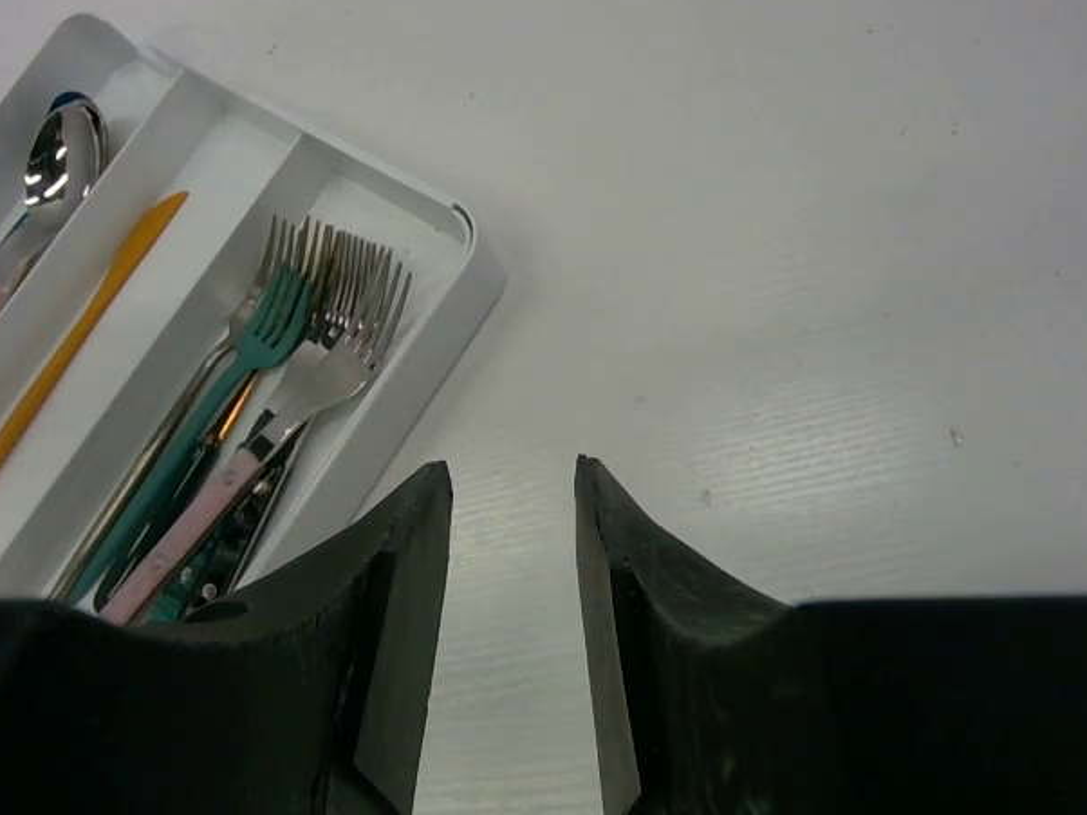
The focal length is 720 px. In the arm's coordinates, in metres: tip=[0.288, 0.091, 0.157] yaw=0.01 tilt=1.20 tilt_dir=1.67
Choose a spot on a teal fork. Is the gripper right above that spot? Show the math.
Teal fork: pixel (273, 331)
Going straight down, the gripper lands at: (604, 540)
Error right in the picture ≈ -0.139 m
Error up in the picture ≈ 0.092 m
Picture right, in the arm's axes = (cos(yaw), sin(yaw)) = (cos(0.01), sin(0.01)) = (1.000, 0.010)
Picture up, in the arm's axes = (-sin(yaw), cos(yaw)) = (-0.010, 1.000)
Move = error right * picture right + error up * picture up = -0.139 * (1.000, 0.010) + 0.092 * (-0.010, 1.000) = (-0.140, 0.091) m
Goal = tip + move = (0.288, 0.091) + (-0.140, 0.091) = (0.148, 0.182) m
Length of the move = sqrt((-0.140)^2 + 0.091^2) = 0.167 m
Lined up (within 0.02 m)? 0.167 >= 0.02, so no
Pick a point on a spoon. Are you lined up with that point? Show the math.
Spoon: pixel (69, 150)
Going straight down, the gripper lands at: (604, 540)
Error right in the picture ≈ -0.245 m
Error up in the picture ≈ 0.188 m
Picture right, in the arm's axes = (cos(yaw), sin(yaw)) = (cos(0.01), sin(0.01)) = (1.000, 0.010)
Picture up, in the arm's axes = (-sin(yaw), cos(yaw)) = (-0.010, 1.000)
Move = error right * picture right + error up * picture up = -0.245 * (1.000, 0.010) + 0.188 * (-0.010, 1.000) = (-0.247, 0.186) m
Goal = tip + move = (0.288, 0.091) + (-0.247, 0.186) = (0.041, 0.277) m
Length of the move = sqrt((-0.247)^2 + 0.186^2) = 0.309 m
Lined up (within 0.02 m)? 0.309 >= 0.02, so no
